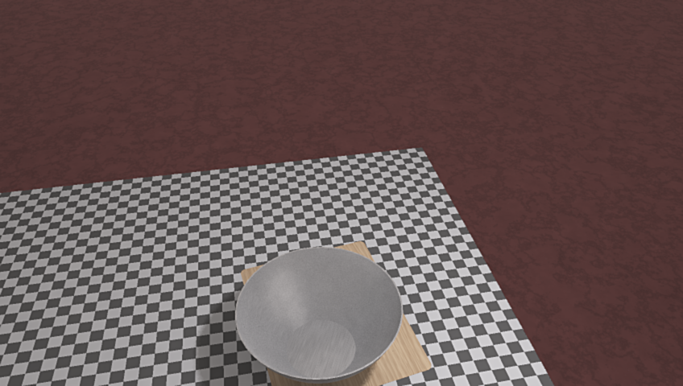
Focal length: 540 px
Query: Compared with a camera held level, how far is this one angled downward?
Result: 38°
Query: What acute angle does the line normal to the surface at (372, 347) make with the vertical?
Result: 55°
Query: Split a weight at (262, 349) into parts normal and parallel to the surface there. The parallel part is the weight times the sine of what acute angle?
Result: 57°
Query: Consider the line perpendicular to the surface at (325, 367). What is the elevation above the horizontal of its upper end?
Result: 90°
